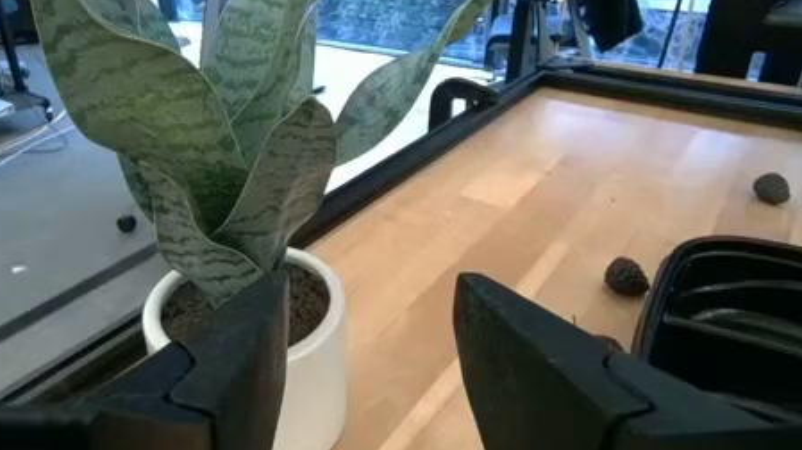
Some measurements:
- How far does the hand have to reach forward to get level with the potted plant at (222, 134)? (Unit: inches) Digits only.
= 3.5
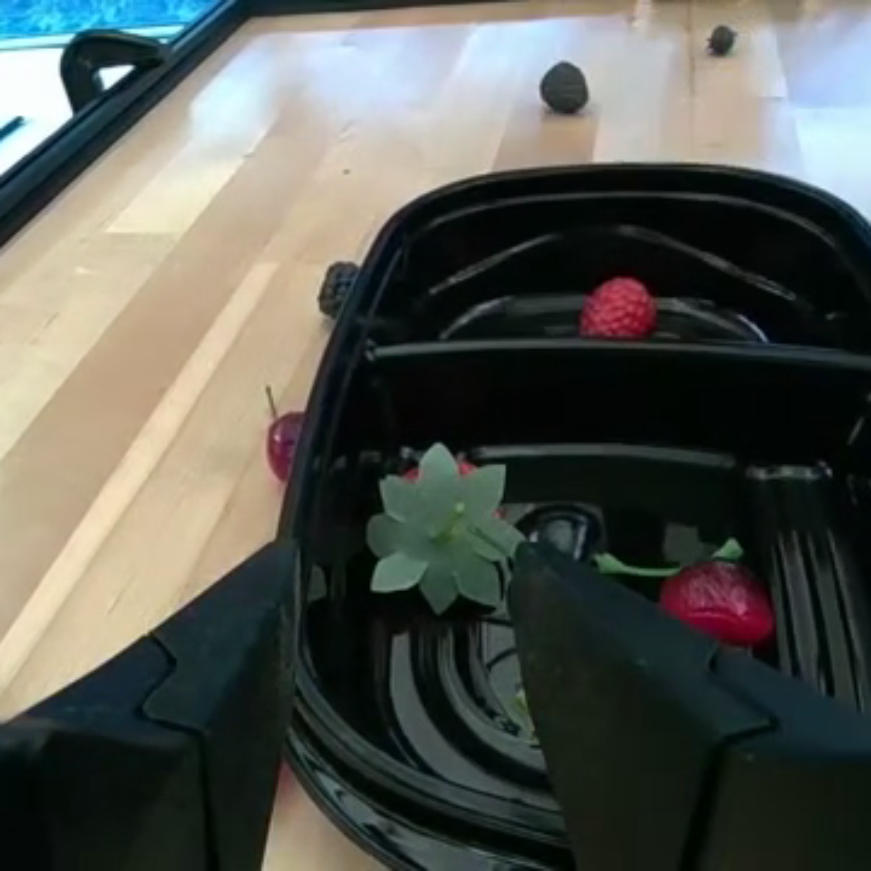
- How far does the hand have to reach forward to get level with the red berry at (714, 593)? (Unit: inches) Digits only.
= 2.5
